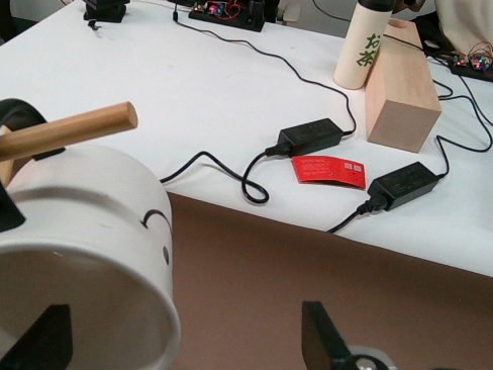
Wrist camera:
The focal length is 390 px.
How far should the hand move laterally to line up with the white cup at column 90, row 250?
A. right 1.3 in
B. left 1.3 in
B. left 1.3 in
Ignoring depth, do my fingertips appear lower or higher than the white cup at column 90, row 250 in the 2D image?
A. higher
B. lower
B. lower
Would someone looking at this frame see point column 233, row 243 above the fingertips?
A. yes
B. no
A. yes
